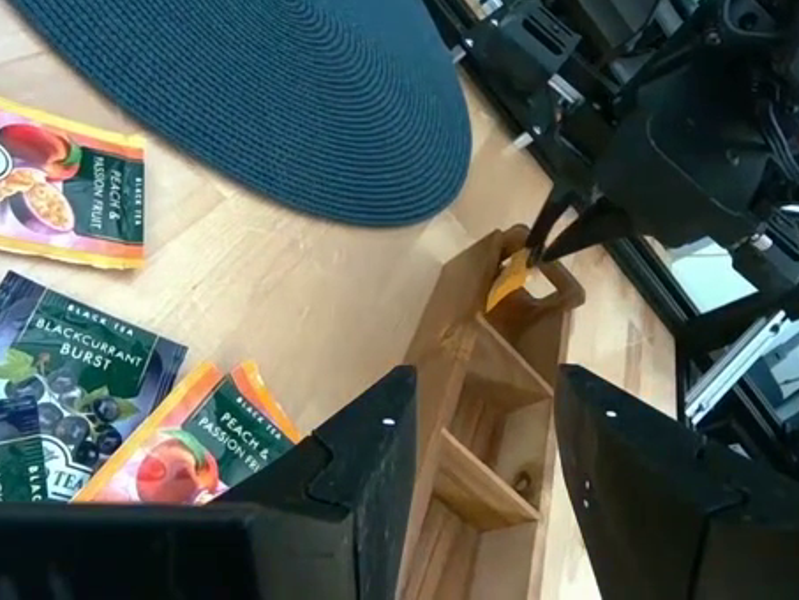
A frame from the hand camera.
fingertip-to-black woven disc at x=256, y=71 displacement: 4.1 inches left / 2.4 inches up / 10.1 inches forward.
gap fingertips the loose packets at x=44, y=362: 6.2 inches.
